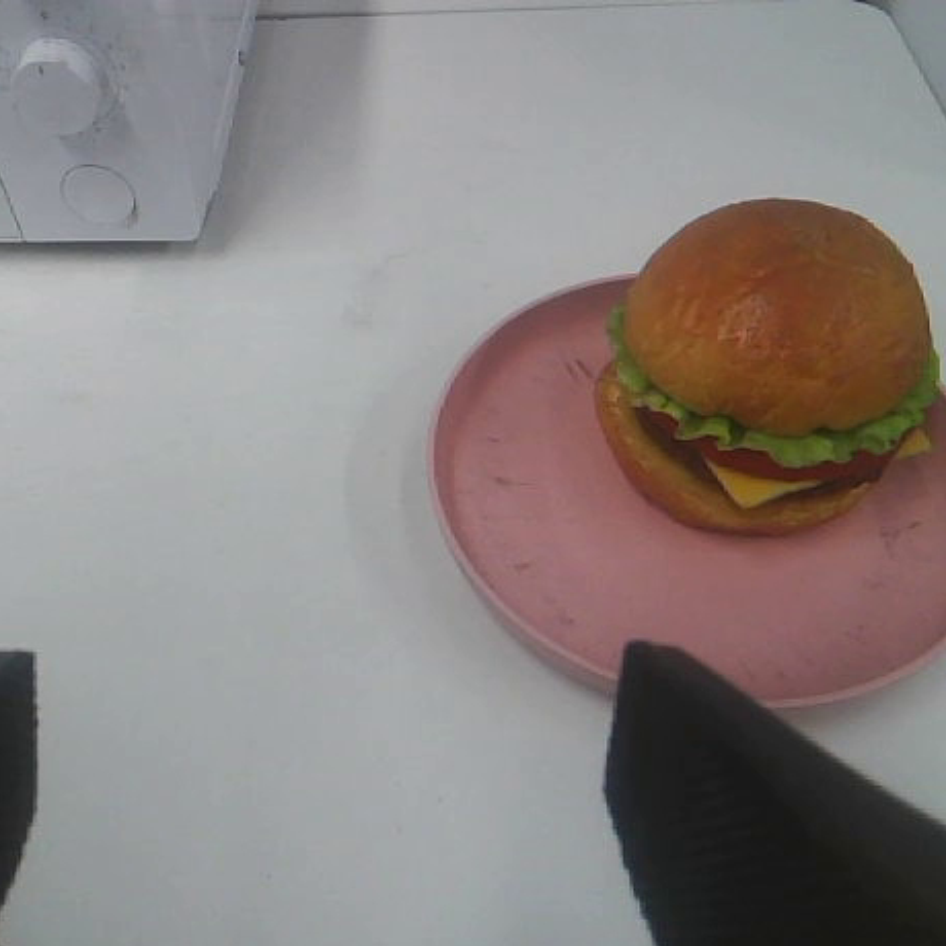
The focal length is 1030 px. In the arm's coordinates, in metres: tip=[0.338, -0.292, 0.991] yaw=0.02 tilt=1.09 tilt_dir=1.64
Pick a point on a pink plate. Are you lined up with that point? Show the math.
Pink plate: at (819, 615)
Going straight down, the gripper lands: below the picture
Error right in the picture ≈ 0.165 m
Error up in the picture ≈ 0.147 m
Picture right, in the arm's axes = (cos(yaw), sin(yaw)) = (cos(0.02), sin(0.02)) = (1.000, 0.020)
Picture up, in the arm's axes = (-sin(yaw), cos(yaw)) = (-0.020, 1.000)
Move = error right × picture right + error up × picture up = 0.165 × (1.000, 0.020) + 0.147 × (-0.020, 1.000) = (0.162, 0.150) m
Goal = tip + move = (0.338, -0.292) + (0.162, 0.150) = (0.500, -0.142) m
Distance to move = √(0.162² + 0.150²) = 0.221 m
Lined up (within 0.02 m)? 0.221 ≥ 0.02, so no
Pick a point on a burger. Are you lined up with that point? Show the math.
Burger: at (768, 381)
Going straight down, the gripper lands: below the picture
Error right in the picture ≈ 0.142 m
Error up in the picture ≈ 0.192 m
Picture right, in the arm's axes = (cos(yaw), sin(yaw)) = (cos(0.02), sin(0.02)) = (1.000, 0.020)
Picture up, in the arm's axes = (-sin(yaw), cos(yaw)) = (-0.020, 1.000)
Move = error right × picture right + error up × picture up = 0.142 × (1.000, 0.020) + 0.192 × (-0.020, 1.000) = (0.138, 0.195) m
Goal = tip + move = (0.338, -0.292) + (0.138, 0.195) = (0.476, -0.097) m
Distance to move = √(0.138² + 0.195²) = 0.239 m
Lined up (within 0.02 m)? 0.239 ≥ 0.02, so no
